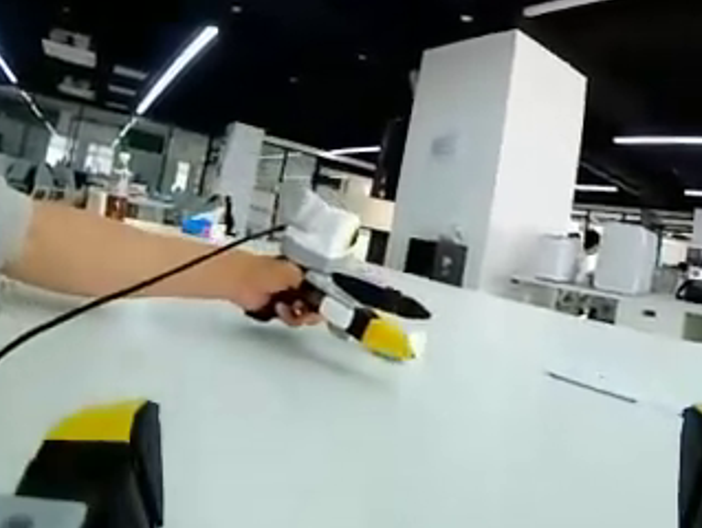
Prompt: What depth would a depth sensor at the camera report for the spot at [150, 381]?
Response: 0.32 m.

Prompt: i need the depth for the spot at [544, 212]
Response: 3.38 m, roughly.

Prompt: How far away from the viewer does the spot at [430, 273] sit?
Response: That's 3.20 m.

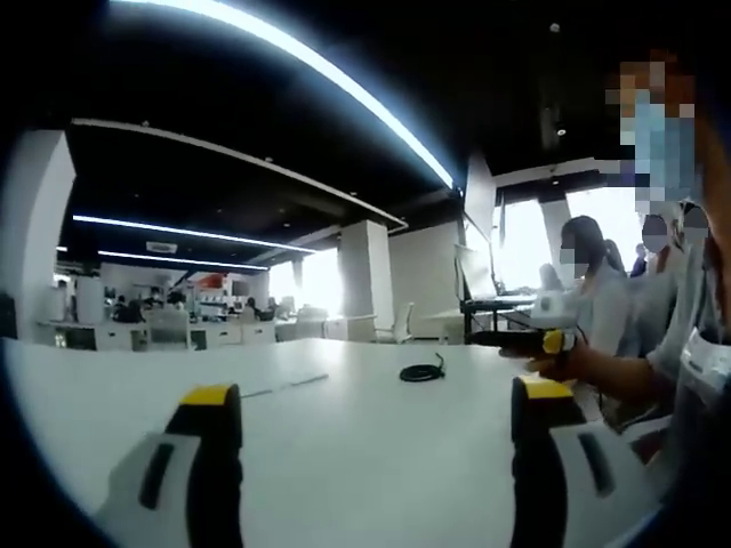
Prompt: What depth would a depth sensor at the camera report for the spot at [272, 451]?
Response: 0.22 m.

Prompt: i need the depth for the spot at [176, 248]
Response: 4.83 m, roughly.

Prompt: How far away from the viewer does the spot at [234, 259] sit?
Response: That's 6.33 m.

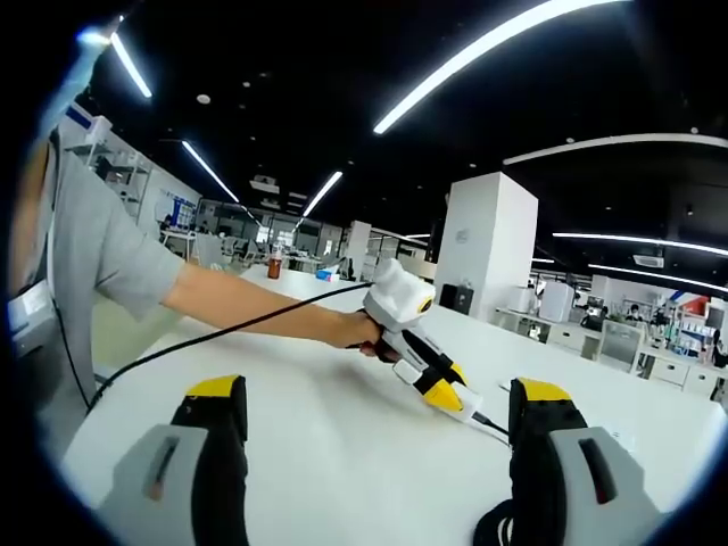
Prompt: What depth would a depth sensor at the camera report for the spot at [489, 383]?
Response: 0.39 m.

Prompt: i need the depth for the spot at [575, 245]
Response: 4.02 m, roughly.

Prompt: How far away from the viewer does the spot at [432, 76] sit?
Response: That's 1.52 m.

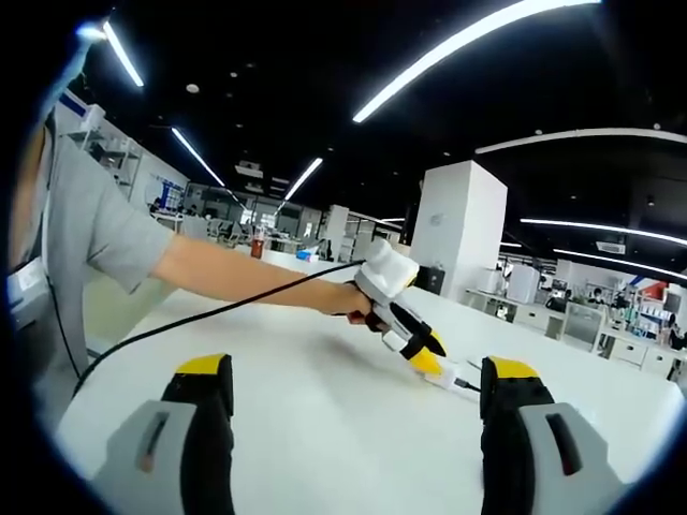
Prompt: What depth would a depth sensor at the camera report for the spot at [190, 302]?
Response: 0.36 m.

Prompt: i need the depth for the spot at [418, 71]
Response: 1.48 m, roughly.

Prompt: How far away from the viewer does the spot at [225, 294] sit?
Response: That's 0.28 m.

